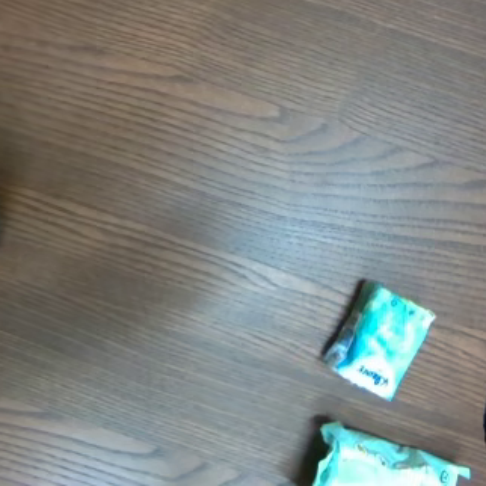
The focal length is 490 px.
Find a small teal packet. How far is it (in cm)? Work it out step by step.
Position in the image: (372, 350)
Endpoints: (354, 384), (401, 297)
Size in pixels = sqrt((401 - 354)^2 + (384 - 297)^2) = 99 px
True size: about 7.1 cm
Distance = focal length * true size / size in pixels = 490 * 7.1 / 99 = 35.1 cm
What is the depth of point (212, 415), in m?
0.383
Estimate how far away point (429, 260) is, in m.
0.388
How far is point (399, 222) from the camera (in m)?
0.388
